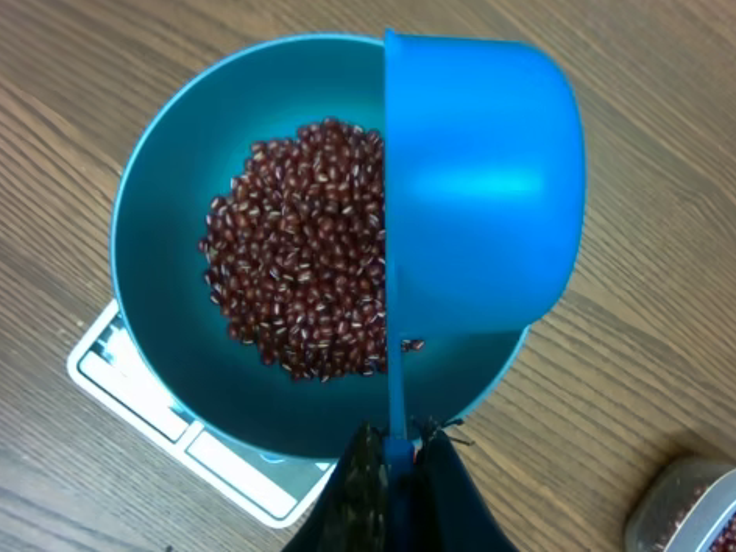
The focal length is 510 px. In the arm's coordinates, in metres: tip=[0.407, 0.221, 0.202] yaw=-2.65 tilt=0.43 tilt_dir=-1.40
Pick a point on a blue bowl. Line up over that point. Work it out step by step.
Blue bowl: pixel (300, 78)
Spot straight below the gripper: (371, 333)
Error right in the image ≈ -0.033 m
Error up in the image ≈ 0.115 m
Image right, in the arm's axes = (cos(yaw), sin(yaw)) = (cos(-2.65), sin(-2.65)) = (-0.882, -0.472)
Image up, in the arm's axes = (-sin(yaw), cos(yaw)) = (0.472, -0.882)
Move = error right * image right + error up * image up = -0.033 * (-0.882, -0.472) + 0.115 * (0.472, -0.882) = (0.083, -0.086) m
Target = tip + move = (0.407, 0.221) + (0.083, -0.086) = (0.490, 0.135) m
Length of the move = sqrt(0.083^2 + (-0.086)^2) = 0.120 m
Lined up to begin with (within 0.02 m)? 0.120 >= 0.02, so no
